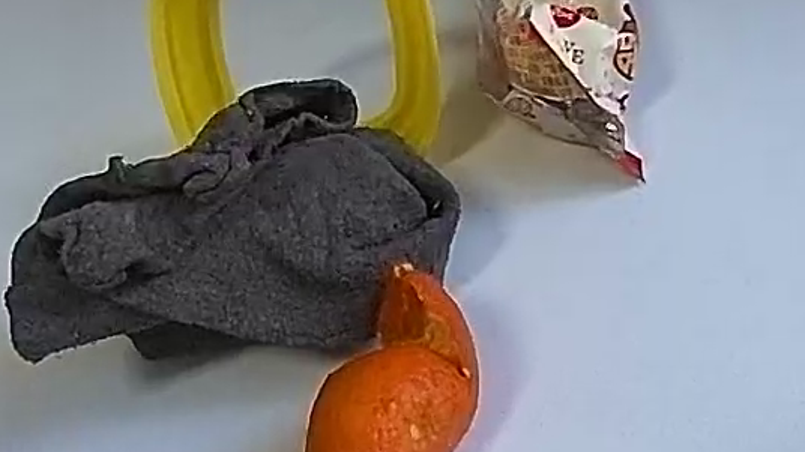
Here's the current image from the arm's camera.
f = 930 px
Query: how long is the grey cloth at pixel (268,230)
Result: Roughly 90 mm
Query: How far away does the red-and-white snack wrapper sit from the point where this was shot?
Result: Roughly 210 mm
